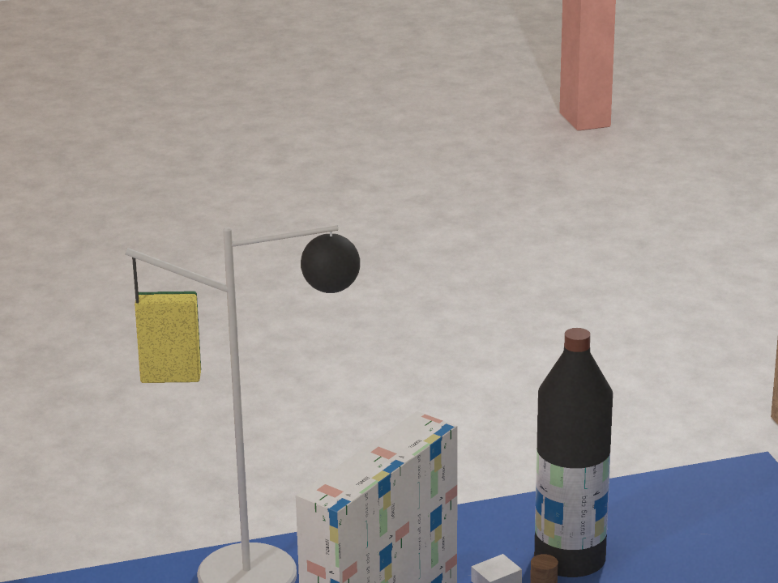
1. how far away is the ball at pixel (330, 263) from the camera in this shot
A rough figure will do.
2.1 m.
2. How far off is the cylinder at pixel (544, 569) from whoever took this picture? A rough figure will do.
2.3 m.
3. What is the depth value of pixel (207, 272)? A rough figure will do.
4.5 m.
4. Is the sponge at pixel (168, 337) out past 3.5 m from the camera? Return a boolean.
False
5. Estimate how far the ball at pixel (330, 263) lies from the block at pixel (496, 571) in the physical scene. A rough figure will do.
0.5 m.
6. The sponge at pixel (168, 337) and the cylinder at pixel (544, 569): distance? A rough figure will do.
0.5 m.
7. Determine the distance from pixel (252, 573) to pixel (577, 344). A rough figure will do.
0.5 m.
